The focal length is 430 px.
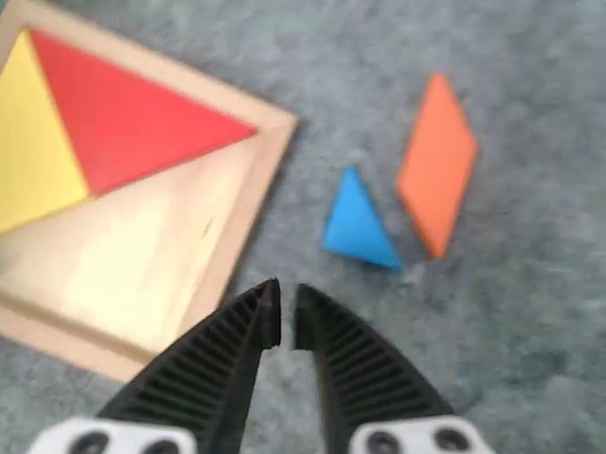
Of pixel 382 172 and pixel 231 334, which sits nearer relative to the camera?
pixel 231 334

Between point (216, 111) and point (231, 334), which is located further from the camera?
point (216, 111)

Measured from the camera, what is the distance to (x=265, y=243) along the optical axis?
0.178 m

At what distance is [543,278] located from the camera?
185mm

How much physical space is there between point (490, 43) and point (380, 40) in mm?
48

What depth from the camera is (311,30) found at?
179 mm

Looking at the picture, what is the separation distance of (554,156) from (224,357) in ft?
0.540

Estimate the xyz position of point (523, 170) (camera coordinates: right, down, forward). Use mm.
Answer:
(91, -24, 184)

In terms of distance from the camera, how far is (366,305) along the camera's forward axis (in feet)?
0.591

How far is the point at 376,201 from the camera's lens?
177mm

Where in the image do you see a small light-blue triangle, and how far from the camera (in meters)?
(357,222), 0.171 meters

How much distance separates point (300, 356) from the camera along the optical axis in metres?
0.178

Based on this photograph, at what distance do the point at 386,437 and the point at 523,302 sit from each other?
0.445 feet

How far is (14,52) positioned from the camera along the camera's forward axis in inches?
6.47

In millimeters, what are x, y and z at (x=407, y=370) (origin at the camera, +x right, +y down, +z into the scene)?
(20, 30, 91)

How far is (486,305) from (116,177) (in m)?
0.161

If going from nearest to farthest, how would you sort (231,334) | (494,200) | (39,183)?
(231,334) → (39,183) → (494,200)

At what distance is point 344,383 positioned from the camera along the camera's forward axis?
8.9 centimetres

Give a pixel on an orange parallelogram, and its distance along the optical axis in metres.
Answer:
[437,161], 0.172 metres
